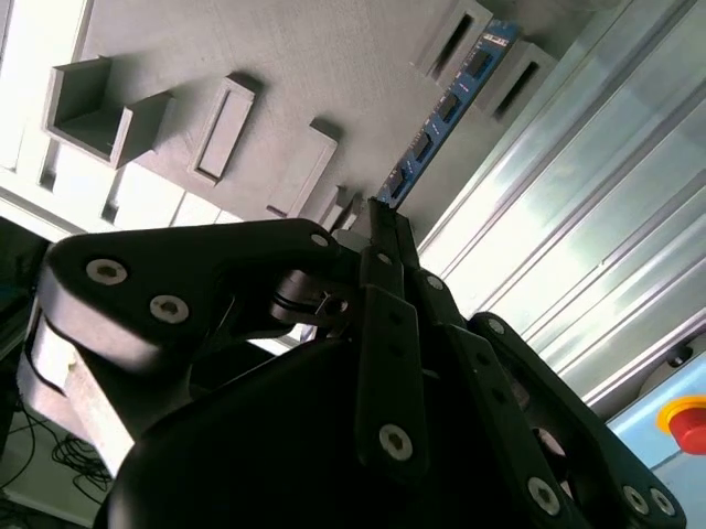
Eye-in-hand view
the block near column 234, row 99 z-depth: 22 cm
width of the block near column 234, row 99 in scene: 2 cm
